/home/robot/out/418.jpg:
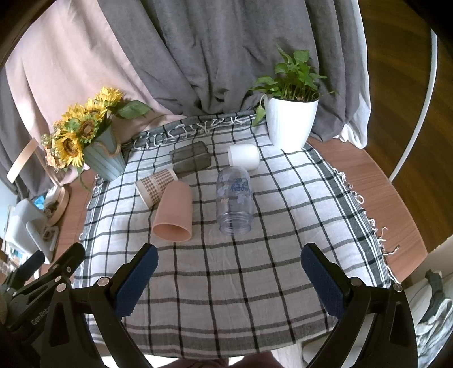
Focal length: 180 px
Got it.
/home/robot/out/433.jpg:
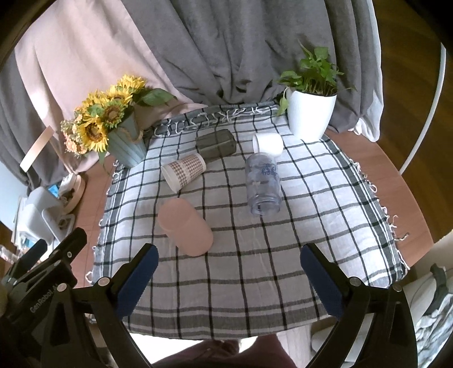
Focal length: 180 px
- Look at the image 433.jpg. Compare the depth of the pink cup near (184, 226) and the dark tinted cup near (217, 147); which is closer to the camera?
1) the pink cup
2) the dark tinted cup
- 1
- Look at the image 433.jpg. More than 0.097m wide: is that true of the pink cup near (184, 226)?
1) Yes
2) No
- 2
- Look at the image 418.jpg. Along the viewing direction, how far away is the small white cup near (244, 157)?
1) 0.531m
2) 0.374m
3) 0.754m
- 2
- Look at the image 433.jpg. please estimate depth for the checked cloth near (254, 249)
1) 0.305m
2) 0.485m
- 1
